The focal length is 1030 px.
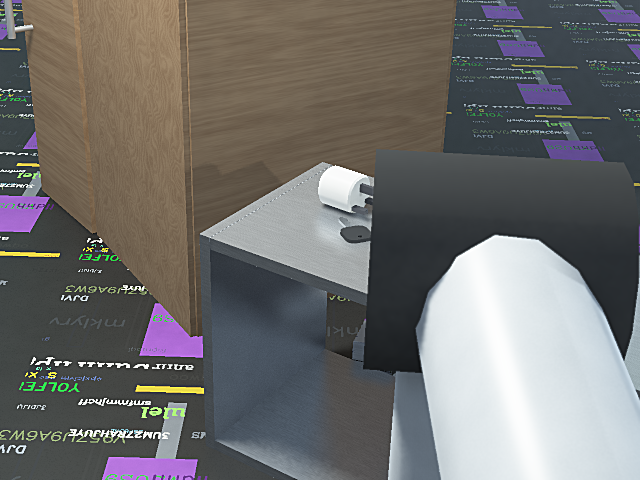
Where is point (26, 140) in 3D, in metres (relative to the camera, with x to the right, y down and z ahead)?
(-0.494, -0.167, 1.735)

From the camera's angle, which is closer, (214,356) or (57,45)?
(214,356)

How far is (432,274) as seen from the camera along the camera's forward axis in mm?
448

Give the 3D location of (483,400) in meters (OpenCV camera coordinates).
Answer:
(0.060, 0.059, 0.379)

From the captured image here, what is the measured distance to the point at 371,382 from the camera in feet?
3.716

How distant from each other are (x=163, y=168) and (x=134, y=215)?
0.142 metres

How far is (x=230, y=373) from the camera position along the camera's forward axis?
1.026 m

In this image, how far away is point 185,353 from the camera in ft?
3.913

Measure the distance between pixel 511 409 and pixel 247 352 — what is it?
0.691m

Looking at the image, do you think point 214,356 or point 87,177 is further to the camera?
point 87,177

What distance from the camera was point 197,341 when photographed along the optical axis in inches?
47.84

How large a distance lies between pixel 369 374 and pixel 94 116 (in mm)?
503

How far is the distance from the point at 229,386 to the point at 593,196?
63.4 cm

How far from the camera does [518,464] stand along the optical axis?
34.8cm

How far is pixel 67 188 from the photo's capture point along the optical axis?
1.472 m

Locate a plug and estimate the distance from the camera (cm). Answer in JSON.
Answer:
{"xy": [345, 190], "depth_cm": 96.3}

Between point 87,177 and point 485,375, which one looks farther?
point 87,177

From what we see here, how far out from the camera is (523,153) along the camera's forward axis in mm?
1746
